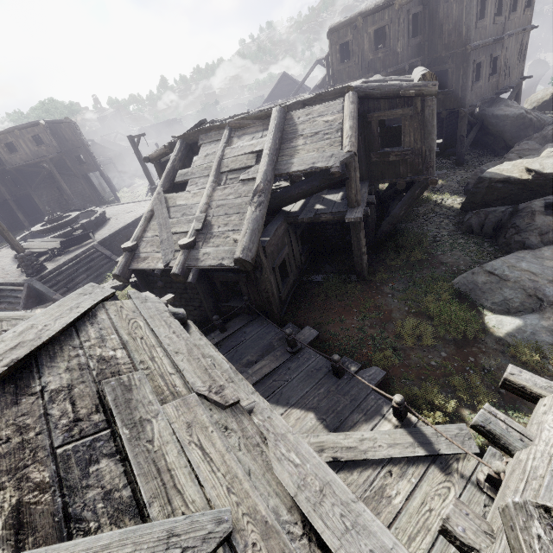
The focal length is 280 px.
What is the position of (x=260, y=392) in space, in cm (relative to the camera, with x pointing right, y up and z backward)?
(-39, -281, -670)

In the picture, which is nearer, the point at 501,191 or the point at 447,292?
the point at 447,292

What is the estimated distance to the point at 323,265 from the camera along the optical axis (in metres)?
11.4

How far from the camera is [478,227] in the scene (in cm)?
1060

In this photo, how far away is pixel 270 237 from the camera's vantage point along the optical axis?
834 cm

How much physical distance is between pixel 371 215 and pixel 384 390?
6.80 meters

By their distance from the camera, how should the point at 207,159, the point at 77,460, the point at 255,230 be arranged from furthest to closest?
the point at 207,159
the point at 255,230
the point at 77,460

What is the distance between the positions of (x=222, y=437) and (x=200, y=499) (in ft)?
1.82

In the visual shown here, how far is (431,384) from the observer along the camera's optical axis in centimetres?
630

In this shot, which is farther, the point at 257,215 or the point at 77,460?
the point at 257,215

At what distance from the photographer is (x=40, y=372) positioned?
2.66 meters

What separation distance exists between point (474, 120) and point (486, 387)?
1785 cm

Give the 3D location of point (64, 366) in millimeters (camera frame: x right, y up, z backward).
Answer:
(-2146, -913, -2797)

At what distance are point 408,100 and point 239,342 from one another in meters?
9.06

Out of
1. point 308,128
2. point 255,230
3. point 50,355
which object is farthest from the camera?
point 308,128

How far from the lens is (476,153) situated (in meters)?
18.2

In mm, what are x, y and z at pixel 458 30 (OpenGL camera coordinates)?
(9281, 12544, -14109)

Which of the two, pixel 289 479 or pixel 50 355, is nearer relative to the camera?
pixel 289 479

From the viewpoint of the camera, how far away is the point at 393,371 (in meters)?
6.79

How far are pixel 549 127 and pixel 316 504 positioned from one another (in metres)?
19.3

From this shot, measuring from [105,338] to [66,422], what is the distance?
112cm

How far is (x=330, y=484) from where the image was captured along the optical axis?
230cm

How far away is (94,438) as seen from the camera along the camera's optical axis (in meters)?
2.29
